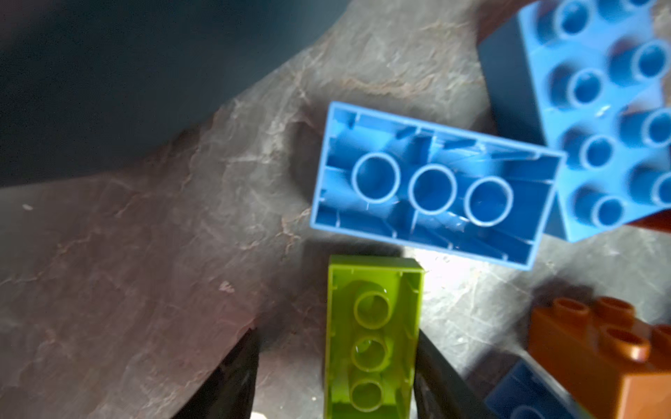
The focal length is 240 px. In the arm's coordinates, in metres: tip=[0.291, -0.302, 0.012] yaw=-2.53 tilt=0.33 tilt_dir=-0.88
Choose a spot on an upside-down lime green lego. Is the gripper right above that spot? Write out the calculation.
Upside-down lime green lego: at (372, 337)
Going straight down, the gripper lands at: (331, 344)
Gap right in the picture ≈ 0.015 m
Gap up in the picture ≈ 0.010 m
Picture right, in the arm's axes = (cos(yaw), sin(yaw)) = (cos(-2.53), sin(-2.53)) = (-0.819, -0.574)
Picture up, in the arm's axes = (-sin(yaw), cos(yaw)) = (0.574, -0.819)
Move = gap right × picture right + gap up × picture up = 0.015 × (-0.819, -0.574) + 0.010 × (0.574, -0.819) = (-0.007, -0.017) m
Goal = tip + move = (0.291, -0.302) + (-0.007, -0.017) = (0.284, -0.319) m
Length of the move = √((-0.007)² + (-0.017)²) = 0.018 m
Lined up (within 0.02 m)? 0.018 < 0.02, so yes
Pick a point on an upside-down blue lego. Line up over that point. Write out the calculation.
Upside-down blue lego: at (432, 189)
Going straight down, the gripper lands at: (331, 344)
Gap right in the picture ≈ 0.031 m
Gap up in the picture ≈ 0.059 m
Picture right, in the arm's axes = (cos(yaw), sin(yaw)) = (cos(-2.53), sin(-2.53)) = (-0.819, -0.574)
Picture up, in the arm's axes = (-sin(yaw), cos(yaw)) = (0.574, -0.819)
Move = gap right × picture right + gap up × picture up = 0.031 × (-0.819, -0.574) + 0.059 × (0.574, -0.819) = (0.008, -0.066) m
Goal = tip + move = (0.291, -0.302) + (0.008, -0.066) = (0.299, -0.368) m
Length of the move = √(0.008² + (-0.066)²) = 0.066 m
Lined up before moving (within 0.02 m)? 0.066 ≥ 0.02, so no
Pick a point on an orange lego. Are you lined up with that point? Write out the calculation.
Orange lego: at (595, 348)
Going straight down, the gripper lands at: (331, 344)
Gap right in the picture ≈ 0.082 m
Gap up in the picture ≈ 0.013 m
Picture right, in the arm's axes = (cos(yaw), sin(yaw)) = (cos(-2.53), sin(-2.53)) = (-0.819, -0.574)
Picture up, in the arm's axes = (-sin(yaw), cos(yaw)) = (0.574, -0.819)
Move = gap right × picture right + gap up × picture up = 0.082 × (-0.819, -0.574) + 0.013 × (0.574, -0.819) = (-0.060, -0.058) m
Goal = tip + move = (0.291, -0.302) + (-0.060, -0.058) = (0.231, -0.360) m
Length of the move = √((-0.060)² + (-0.058)²) = 0.083 m
Lined up (within 0.02 m)? 0.083 ≥ 0.02, so no
